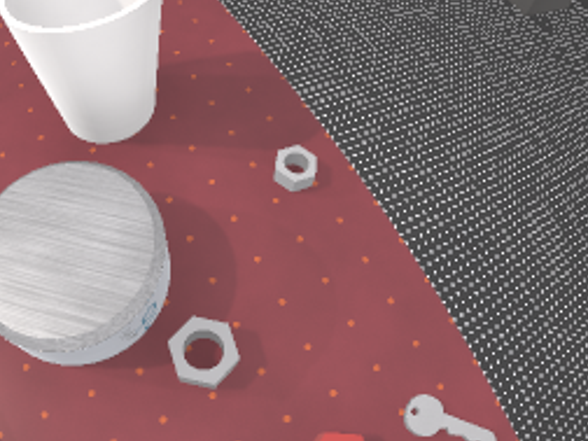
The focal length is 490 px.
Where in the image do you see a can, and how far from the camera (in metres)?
[71,262], 0.173 metres

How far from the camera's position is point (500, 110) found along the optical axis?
1343 mm

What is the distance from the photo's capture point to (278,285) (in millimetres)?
220

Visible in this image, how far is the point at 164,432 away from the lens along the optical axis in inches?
7.13

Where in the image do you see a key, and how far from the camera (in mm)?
(437, 418), 200 mm

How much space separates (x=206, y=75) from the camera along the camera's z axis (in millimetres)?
272

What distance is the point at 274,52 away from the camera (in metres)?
1.292

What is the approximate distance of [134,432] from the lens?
0.179 metres

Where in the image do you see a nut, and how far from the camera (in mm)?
[204, 332], 195 mm

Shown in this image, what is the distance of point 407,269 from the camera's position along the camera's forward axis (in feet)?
0.769
